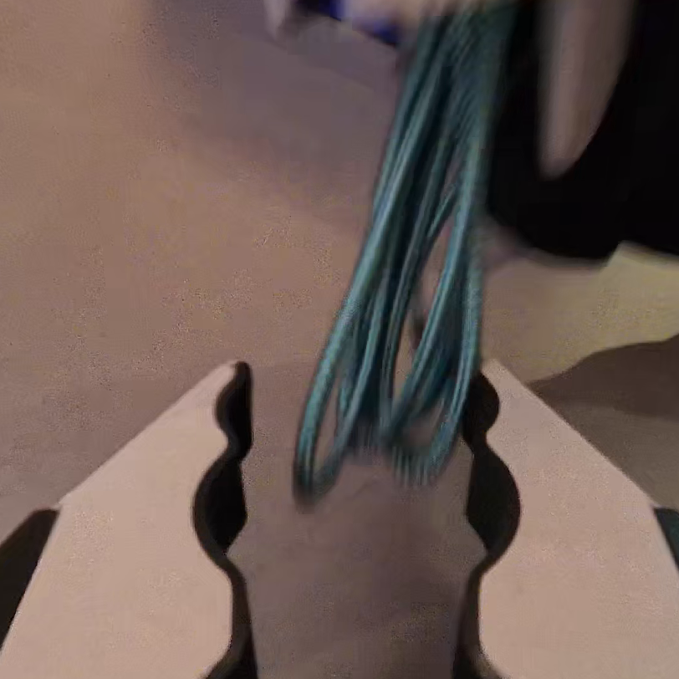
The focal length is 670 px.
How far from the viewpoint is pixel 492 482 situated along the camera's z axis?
97 millimetres

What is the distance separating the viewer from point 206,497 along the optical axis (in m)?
0.093

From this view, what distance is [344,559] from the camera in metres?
0.240

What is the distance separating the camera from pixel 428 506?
0.256 m

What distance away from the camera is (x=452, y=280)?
0.116 meters

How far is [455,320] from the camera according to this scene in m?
0.118

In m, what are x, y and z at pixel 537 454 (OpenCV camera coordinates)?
(0.031, 0.019, 0.100)

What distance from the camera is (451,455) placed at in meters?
0.261

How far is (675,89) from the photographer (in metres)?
0.183

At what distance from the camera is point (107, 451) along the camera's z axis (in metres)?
0.246
